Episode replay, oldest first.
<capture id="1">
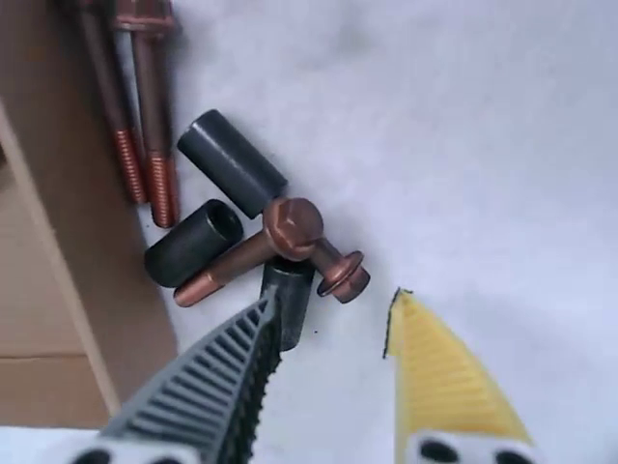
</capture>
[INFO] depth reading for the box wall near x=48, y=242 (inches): 5.2
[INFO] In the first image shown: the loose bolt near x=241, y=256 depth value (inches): 6.1
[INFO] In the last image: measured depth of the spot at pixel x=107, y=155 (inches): 6.4
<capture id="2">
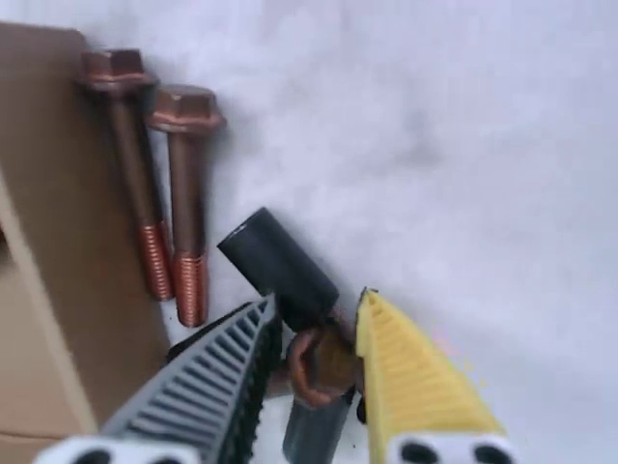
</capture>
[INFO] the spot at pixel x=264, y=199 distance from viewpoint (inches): 5.5
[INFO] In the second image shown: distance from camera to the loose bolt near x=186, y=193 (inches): 5.4
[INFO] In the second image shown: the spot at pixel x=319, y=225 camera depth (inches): 5.5
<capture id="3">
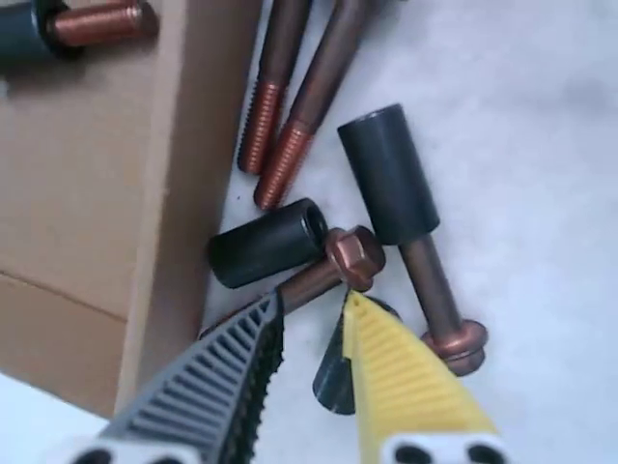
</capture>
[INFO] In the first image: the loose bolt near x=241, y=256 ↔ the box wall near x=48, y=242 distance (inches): 2.3
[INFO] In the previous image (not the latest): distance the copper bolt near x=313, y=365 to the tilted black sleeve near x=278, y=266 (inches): 1.2
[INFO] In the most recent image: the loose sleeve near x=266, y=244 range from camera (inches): 5.4
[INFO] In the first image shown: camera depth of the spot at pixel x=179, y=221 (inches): 6.8
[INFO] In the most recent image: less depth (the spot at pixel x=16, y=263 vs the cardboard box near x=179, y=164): cardboard box near x=179, y=164
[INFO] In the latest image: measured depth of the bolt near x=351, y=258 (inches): 5.1
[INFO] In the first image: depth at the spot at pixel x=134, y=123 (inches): 6.4
